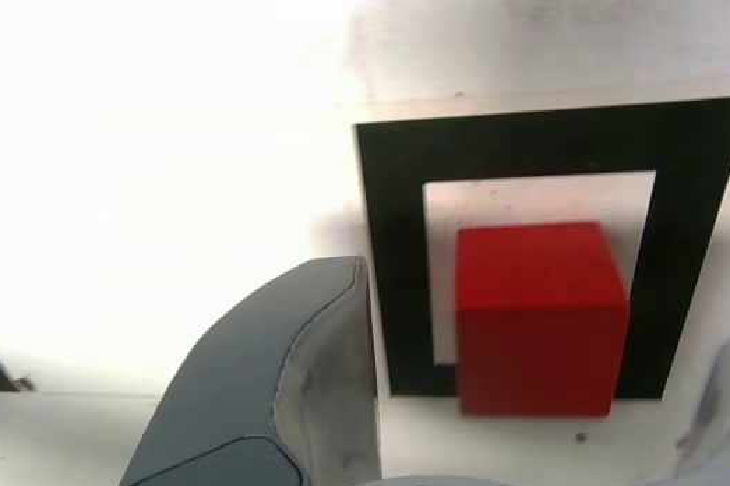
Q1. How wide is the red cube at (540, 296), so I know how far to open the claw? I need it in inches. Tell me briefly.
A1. 1.6 in

